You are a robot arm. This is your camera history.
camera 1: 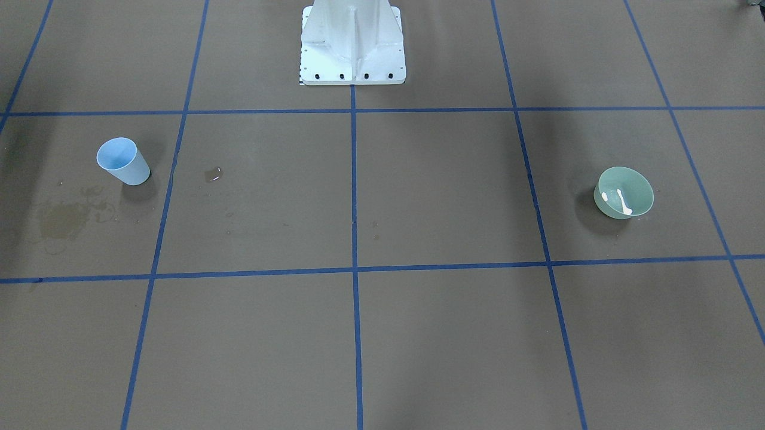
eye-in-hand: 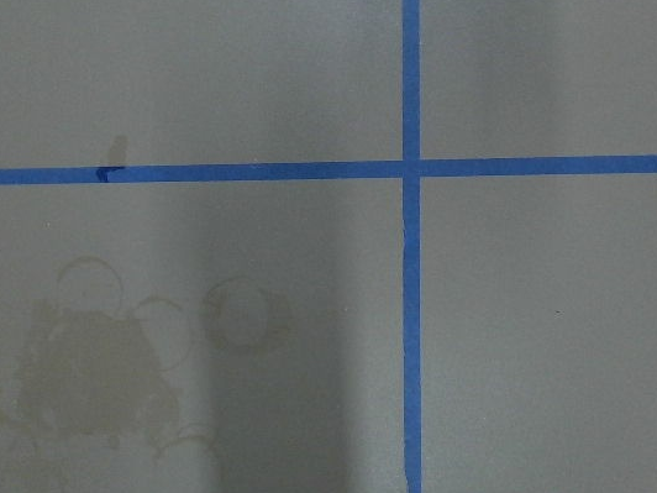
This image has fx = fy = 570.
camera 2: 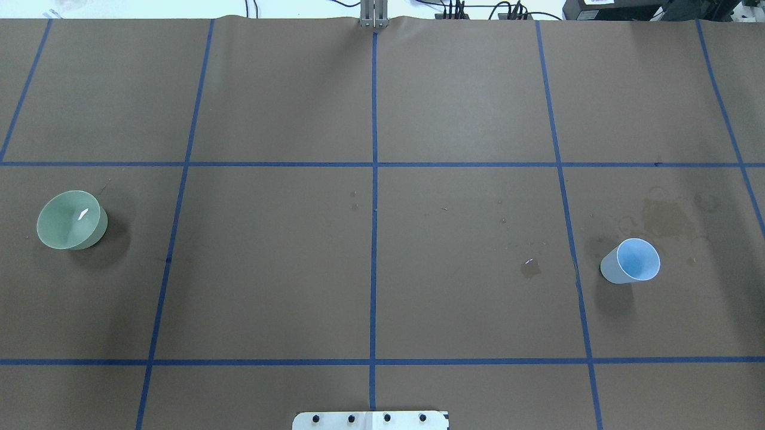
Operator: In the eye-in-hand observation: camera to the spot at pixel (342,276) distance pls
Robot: I'd say 33.8cm.
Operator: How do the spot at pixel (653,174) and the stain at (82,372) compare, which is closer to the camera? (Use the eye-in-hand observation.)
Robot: The spot at pixel (653,174) is closer.
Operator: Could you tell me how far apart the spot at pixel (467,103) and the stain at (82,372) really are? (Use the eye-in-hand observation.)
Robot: About 28.6cm.
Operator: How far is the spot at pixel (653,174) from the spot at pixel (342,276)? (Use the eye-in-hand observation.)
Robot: Roughly 18.5cm.
